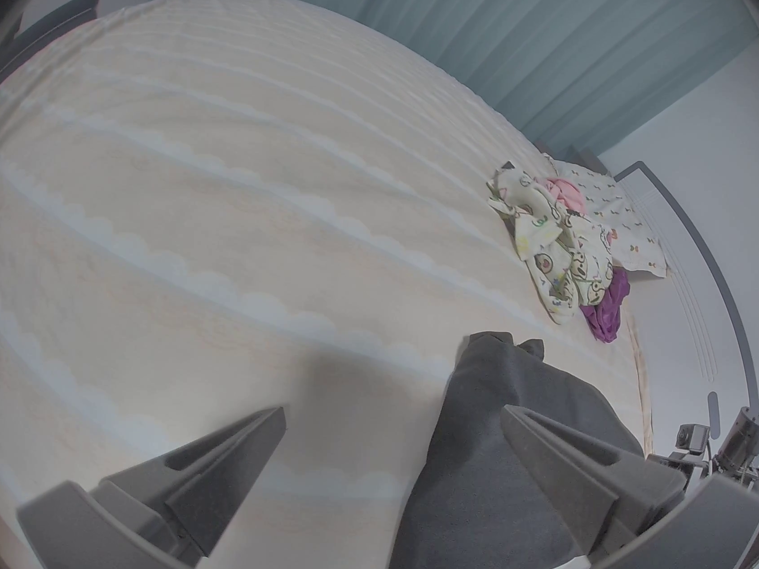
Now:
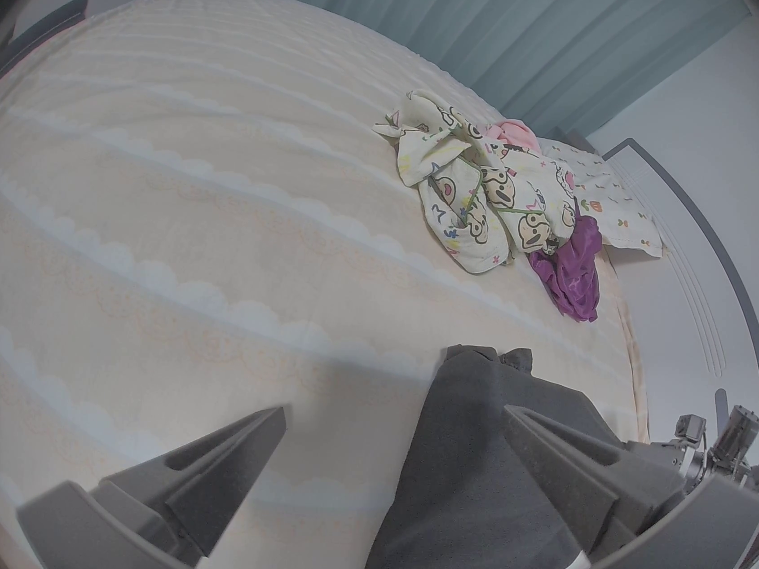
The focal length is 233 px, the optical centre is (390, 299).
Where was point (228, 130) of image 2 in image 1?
[420, 215]
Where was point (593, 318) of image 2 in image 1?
[614, 339]
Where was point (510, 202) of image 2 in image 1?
[584, 275]
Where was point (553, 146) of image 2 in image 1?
[572, 171]
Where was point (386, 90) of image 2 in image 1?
[471, 146]
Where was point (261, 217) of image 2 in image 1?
[477, 307]
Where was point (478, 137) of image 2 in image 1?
[569, 226]
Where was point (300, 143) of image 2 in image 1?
[466, 231]
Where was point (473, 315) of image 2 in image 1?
[562, 354]
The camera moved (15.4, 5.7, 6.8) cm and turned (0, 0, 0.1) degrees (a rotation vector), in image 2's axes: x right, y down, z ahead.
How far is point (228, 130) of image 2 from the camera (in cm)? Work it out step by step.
Same point in image 1: (420, 215)
Lens distortion: too large to triangulate
Estimated depth ≈ 13.4 cm
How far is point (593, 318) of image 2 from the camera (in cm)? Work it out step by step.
Same point in image 1: (614, 339)
Lens distortion: too large to triangulate
Estimated depth ≈ 34.8 cm
